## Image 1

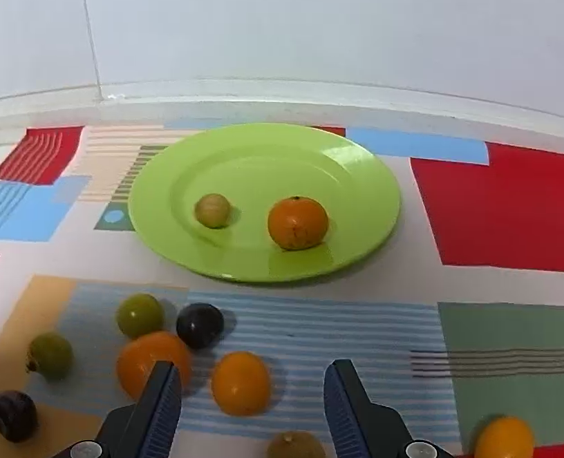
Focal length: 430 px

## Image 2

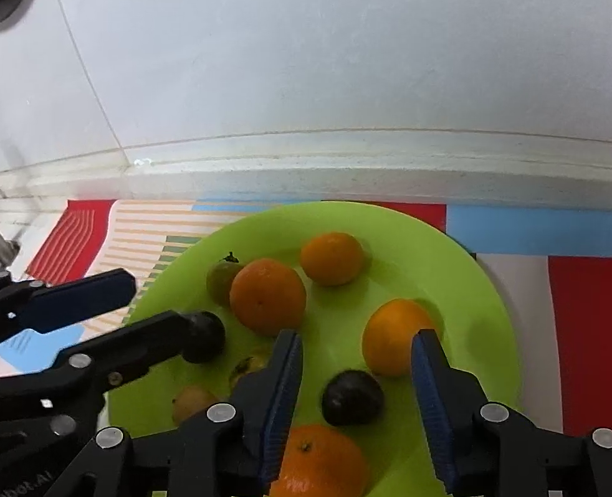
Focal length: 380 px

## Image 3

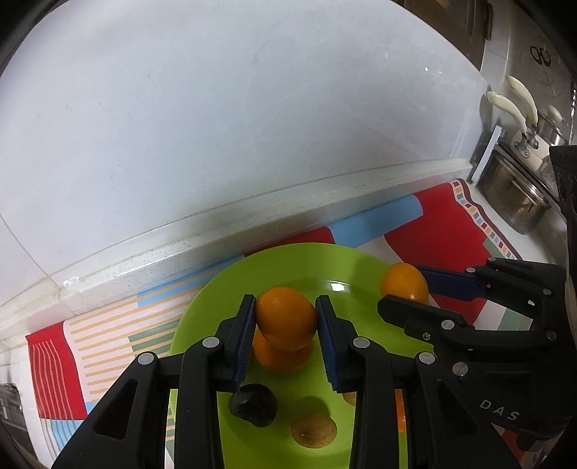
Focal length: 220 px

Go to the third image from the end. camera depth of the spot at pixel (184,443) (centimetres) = 19.3
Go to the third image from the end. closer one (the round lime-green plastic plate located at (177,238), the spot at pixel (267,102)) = round lime-green plastic plate located at (177,238)
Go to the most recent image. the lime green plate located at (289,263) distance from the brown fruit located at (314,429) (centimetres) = 13.0
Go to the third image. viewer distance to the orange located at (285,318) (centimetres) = 10.0
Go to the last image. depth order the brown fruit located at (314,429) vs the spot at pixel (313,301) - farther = spot at pixel (313,301)
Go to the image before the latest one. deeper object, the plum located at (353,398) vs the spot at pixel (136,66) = spot at pixel (136,66)
